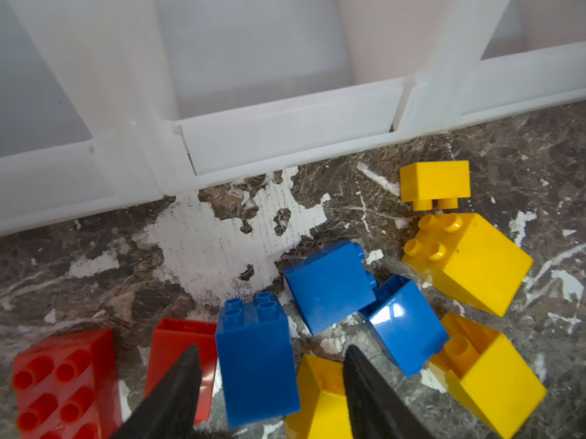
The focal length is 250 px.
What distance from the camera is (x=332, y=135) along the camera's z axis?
107 mm

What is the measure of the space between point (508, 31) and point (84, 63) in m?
0.23

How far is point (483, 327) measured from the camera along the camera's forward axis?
14.0 cm

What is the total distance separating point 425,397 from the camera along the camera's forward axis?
15.9 cm

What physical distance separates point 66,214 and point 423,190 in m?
0.17

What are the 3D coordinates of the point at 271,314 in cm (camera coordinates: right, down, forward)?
(-1.0, 3.9, 11.0)

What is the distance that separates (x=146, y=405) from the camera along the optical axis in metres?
0.06

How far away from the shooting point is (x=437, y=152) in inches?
6.31

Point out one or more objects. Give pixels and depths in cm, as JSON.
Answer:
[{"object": "upright blue lego", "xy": [255, 361], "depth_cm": 10.4}]

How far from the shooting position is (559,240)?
0.585 ft

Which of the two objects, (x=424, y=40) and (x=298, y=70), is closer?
(x=424, y=40)

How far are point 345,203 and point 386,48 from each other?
0.07 m

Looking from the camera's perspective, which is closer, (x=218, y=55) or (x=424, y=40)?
(x=424, y=40)

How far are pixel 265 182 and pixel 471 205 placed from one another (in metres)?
0.13

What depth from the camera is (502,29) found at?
167 mm

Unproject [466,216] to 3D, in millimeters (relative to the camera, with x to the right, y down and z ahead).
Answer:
(85, -1, 131)

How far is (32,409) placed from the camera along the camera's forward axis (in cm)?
9.3

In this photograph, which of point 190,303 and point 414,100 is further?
point 190,303
